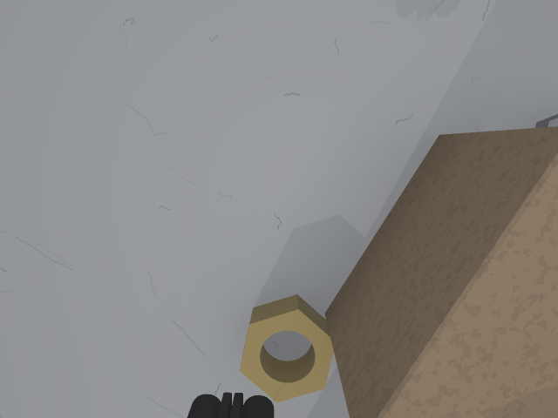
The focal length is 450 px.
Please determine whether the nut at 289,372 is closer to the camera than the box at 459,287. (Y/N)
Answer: N
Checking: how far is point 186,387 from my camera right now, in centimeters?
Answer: around 18.6 centimeters
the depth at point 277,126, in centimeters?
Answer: around 17.1 centimeters
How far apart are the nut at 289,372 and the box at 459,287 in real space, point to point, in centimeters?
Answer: around 9.6 centimeters
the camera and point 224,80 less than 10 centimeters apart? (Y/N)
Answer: N
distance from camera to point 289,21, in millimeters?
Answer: around 166 millimeters
